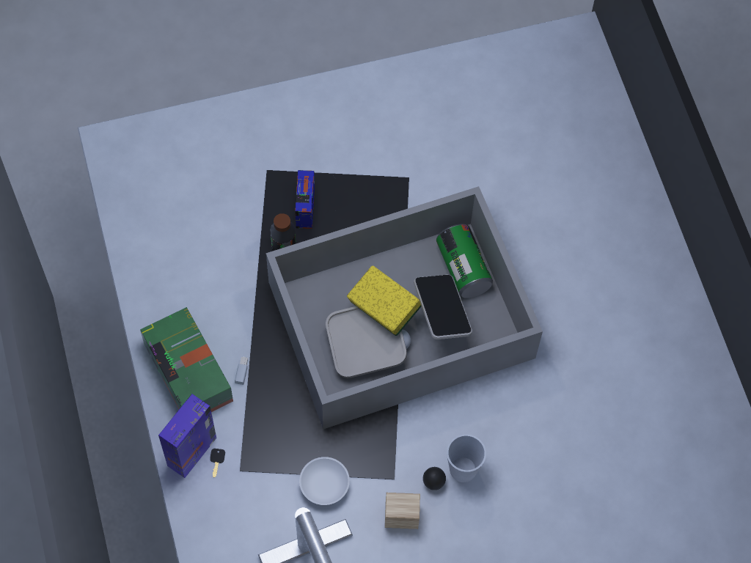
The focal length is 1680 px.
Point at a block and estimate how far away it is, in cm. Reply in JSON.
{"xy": [402, 510], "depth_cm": 280.7}
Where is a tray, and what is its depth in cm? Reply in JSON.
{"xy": [362, 344], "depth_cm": 295.8}
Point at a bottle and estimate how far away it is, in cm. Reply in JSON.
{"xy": [282, 232], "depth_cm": 298.4}
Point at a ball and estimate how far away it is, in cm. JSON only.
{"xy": [434, 478], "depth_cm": 285.3}
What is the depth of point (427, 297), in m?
2.936
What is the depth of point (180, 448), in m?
2.767
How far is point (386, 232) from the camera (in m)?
3.003
